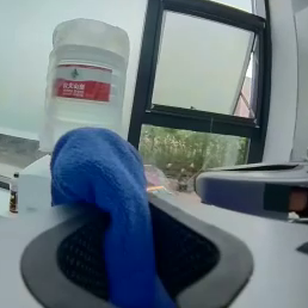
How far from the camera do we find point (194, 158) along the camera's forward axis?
4.139ft

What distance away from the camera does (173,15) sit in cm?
98.9

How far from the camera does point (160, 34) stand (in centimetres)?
97.6

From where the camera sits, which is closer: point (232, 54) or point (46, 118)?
point (46, 118)

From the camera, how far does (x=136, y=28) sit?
0.95 m

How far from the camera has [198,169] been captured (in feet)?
4.23

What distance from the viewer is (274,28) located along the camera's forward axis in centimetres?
102.1

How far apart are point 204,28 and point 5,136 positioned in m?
1.58

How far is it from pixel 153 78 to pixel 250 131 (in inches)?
29.47

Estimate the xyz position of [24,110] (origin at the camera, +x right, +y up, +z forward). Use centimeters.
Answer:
(-83.7, 24.9, 97.8)

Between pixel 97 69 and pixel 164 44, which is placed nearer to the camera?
pixel 97 69

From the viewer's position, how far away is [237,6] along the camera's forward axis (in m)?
1.01

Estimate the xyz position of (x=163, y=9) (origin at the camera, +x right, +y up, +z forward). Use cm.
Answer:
(8.0, 92.4, 93.1)

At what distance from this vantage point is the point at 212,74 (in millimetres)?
1135

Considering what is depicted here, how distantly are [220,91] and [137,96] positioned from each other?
23.00 inches

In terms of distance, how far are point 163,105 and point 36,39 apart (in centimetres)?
95.1
